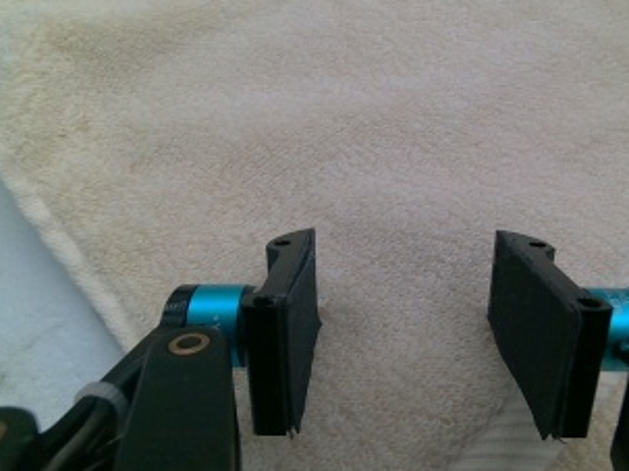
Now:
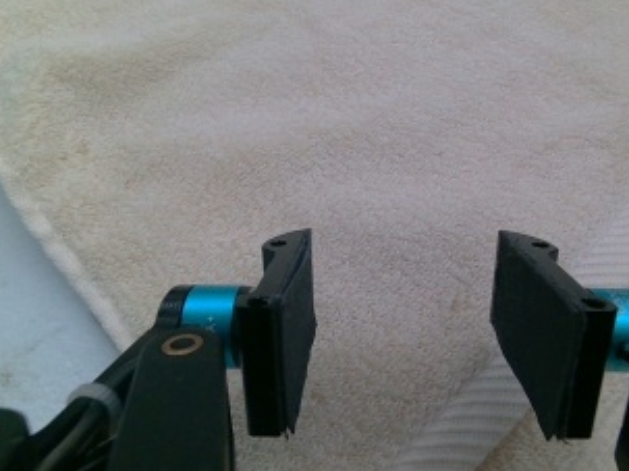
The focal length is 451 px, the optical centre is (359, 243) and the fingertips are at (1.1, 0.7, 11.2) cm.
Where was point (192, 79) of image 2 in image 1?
[204, 53]
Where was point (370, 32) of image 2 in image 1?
[398, 6]
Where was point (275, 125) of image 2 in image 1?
[295, 106]
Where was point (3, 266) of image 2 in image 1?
out of view
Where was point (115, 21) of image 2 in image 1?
out of view
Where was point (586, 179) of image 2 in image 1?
out of view
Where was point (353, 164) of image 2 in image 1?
[383, 153]
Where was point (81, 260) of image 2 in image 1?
[83, 251]
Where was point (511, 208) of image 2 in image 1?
[556, 207]
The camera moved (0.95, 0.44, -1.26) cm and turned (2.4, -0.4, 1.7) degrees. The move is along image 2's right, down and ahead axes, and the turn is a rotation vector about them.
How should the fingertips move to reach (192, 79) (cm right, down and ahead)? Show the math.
Same point in image 1: (204, 53)
Lens distortion: small
Corrected for the turn = (204, 53) rotated by (-2.4, 0.4, -1.7) degrees = (205, 80)
Disparity in x = 205 - 192 = 13 px
Pixels from centre = 205 - 359 = -154 px
Depth = (focal length * move right - pixels from centre * move ahead) / disparity = (451 * 0.95 - (-154) * (-1.26)) / 13 = (428.45 - 194.04) / 13 = 234.41 / 13 = 18.0 cm
Right of the camera = (x - centre x) * depth / focal length = (192 - 359) * 18.0 / 451 = -6.7 cm
Down from the camera = (y - centre y) * depth / focal length = (79 - 243) * 18.0 / 451 = -6.5 cm
From the fingertips = (right, down, depth) - fingertips = (-6.7, -6.5, 18.0) - (1.1, 0.7, 11.2) = (-7.8, -7.2, 6.8) cm
Between the fingers? no
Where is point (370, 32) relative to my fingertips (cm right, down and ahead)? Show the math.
Same point in image 1: (398, 6)
Lens distortion: small
Corrected for the turn = (398, 6) rotated by (-2.4, 0.4, -1.7) degrees = (394, 28)
Disparity in x = 394 - 370 = 24 px
Pixels from centre = 394 - 359 = 35 px
Depth = (focal length * move right - pixels from centre * move ahead) / disparity = (451 * 0.95 - 35 * (-1.26)) / 24 = (428.45 - (-44.1)) / 24 = 472.55 / 24 = 19.7 cm
Right of the camera = (x - centre x) * depth / focal length = (370 - 359) * 19.7 / 451 = 0.5 cm
Down from the camera = (y - centre y) * depth / focal length = (32 - 243) * 19.7 / 451 = -9.2 cm
From the fingertips = (right, down, depth) - fingertips = (0.5, -9.2, 19.7) - (1.1, 0.7, 11.2) = (-0.6, -9.9, 8.5) cm
Between the fingers? no
